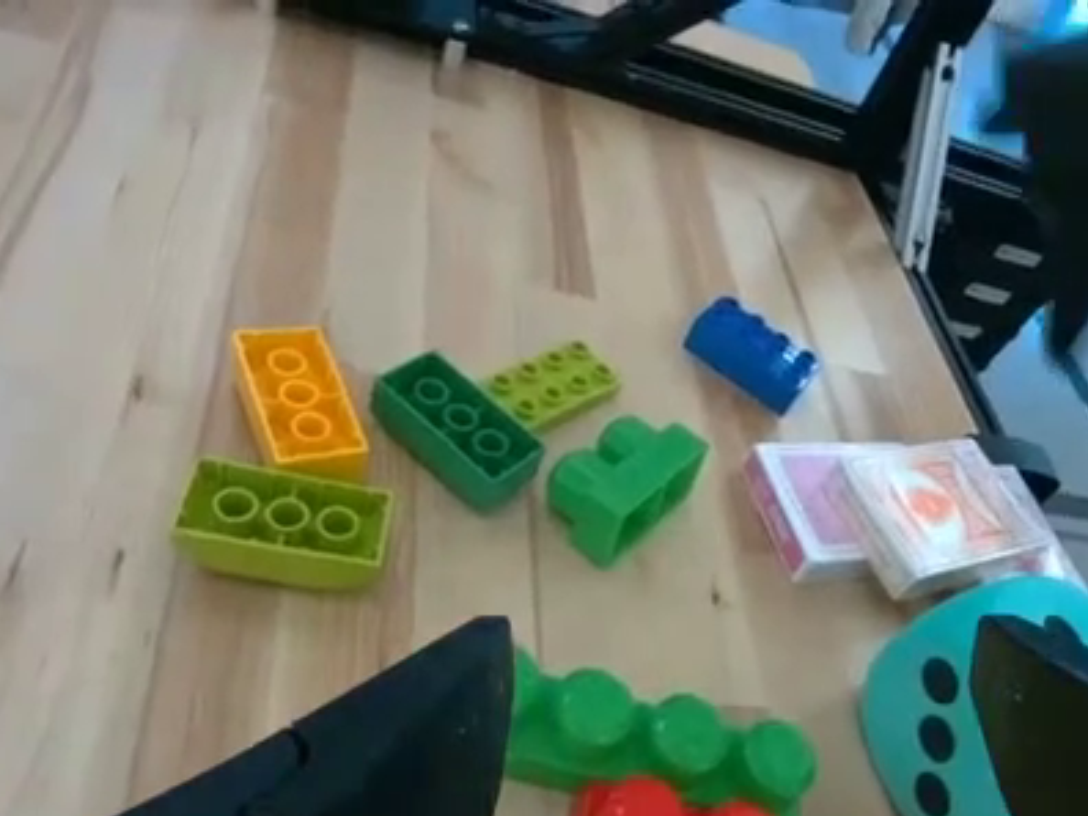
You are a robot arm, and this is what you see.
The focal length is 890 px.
(1) Suppose a calibration error shifted a marker from the green brick at (276, 526) to the blue brick at (734, 342). In which direction is the shift, left or right?
Solution: Right.
(2) If the aim is to nudge the blue brick at (734, 342) so it ends up nearer the green brick at (276, 526), should the gripper contact the blue brick at (734, 342) on its left or right side from the camera's perspective?
Solution: Right.
